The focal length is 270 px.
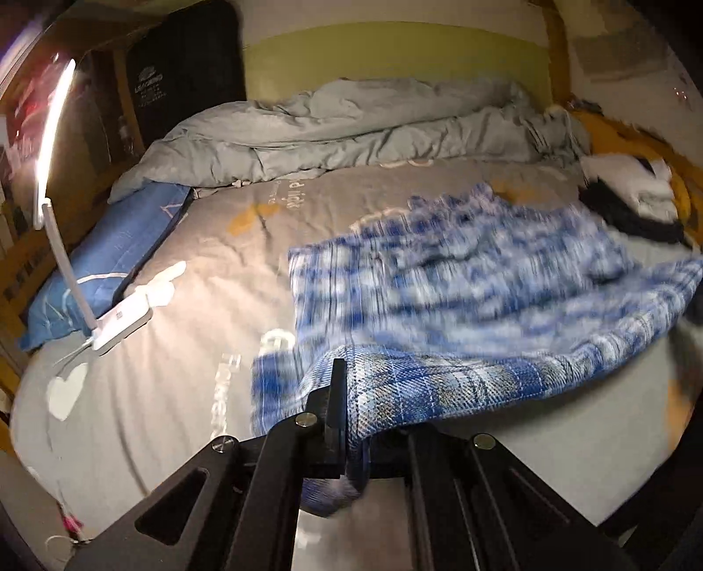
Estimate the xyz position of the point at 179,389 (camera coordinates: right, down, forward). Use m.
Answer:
(-0.189, 0.103, 0.243)

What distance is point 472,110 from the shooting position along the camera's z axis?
0.663m

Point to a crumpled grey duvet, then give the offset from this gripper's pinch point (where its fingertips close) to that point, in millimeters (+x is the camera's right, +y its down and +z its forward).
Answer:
(334, 128), offset (-45, -489, 499)

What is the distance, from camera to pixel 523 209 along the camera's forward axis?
1.398 feet

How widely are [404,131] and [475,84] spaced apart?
39.2 centimetres

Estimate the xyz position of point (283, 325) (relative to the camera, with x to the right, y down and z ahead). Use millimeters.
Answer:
(-77, 33, 300)

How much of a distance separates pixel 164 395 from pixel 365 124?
748 millimetres

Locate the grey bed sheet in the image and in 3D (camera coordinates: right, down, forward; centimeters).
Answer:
(176, 352), at (-21.9, 7.0, 28.3)

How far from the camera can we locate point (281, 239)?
45.9cm

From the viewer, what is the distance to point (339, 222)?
1.633 feet

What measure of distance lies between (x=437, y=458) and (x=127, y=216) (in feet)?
2.602

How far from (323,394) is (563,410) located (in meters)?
0.232

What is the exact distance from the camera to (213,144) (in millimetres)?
663

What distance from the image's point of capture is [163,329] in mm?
313

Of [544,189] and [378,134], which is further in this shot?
[378,134]

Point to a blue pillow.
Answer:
(110,251)

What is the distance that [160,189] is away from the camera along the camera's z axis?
61.4 centimetres

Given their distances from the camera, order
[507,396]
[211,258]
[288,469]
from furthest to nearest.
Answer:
[211,258]
[507,396]
[288,469]

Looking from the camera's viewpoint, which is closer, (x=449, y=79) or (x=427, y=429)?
(x=427, y=429)

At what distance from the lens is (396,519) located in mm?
148

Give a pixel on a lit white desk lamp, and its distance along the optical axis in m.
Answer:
(119, 325), 0.311 m
